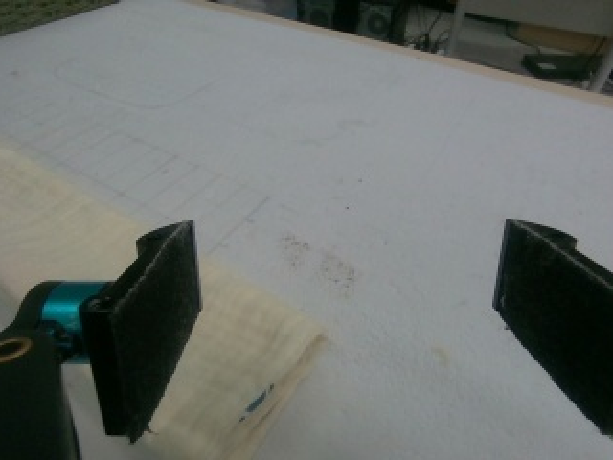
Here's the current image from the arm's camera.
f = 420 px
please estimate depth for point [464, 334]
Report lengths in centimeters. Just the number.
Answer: 19.2
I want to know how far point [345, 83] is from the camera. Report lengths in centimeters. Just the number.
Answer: 37.6
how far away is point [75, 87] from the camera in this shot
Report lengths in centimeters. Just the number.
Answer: 35.7
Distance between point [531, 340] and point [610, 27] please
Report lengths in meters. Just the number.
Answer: 1.905
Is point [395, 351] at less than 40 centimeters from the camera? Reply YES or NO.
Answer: YES
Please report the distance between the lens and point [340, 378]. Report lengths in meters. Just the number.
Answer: 0.175
